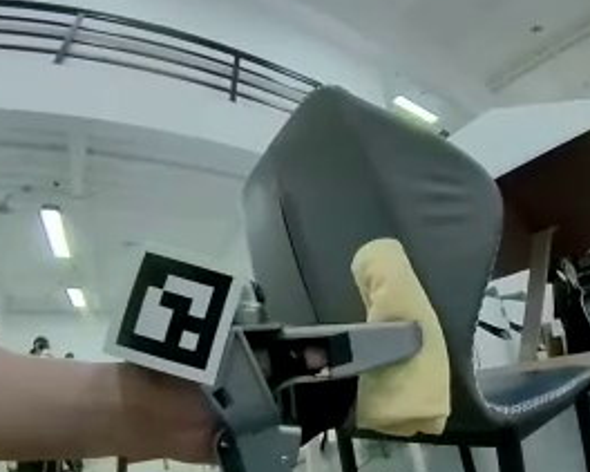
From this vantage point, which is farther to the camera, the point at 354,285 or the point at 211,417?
the point at 354,285

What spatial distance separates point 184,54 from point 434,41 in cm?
465.6

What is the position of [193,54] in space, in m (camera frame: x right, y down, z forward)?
(-1.017, -1.726, 3.270)

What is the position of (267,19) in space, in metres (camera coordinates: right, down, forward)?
(-0.468, -2.761, 4.259)

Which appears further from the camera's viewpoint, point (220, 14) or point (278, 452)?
point (220, 14)

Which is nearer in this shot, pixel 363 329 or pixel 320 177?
pixel 363 329

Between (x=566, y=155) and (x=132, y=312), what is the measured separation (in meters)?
0.509

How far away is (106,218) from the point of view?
4112 millimetres

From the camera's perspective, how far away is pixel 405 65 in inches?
201.47

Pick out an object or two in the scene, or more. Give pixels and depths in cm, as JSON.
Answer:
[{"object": "chair", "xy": [318, 213], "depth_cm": 40.4}, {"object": "cloth", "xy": [401, 392], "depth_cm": 21.2}]

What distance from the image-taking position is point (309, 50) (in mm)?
4426

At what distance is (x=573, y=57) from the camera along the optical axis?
529.7cm

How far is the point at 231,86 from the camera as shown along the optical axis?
3.336 meters

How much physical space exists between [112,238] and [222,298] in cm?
496.4

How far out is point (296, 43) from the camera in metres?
4.356

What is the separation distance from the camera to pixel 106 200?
379.5 cm

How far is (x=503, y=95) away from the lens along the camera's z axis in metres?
6.543

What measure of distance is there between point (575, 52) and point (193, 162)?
24.102 ft
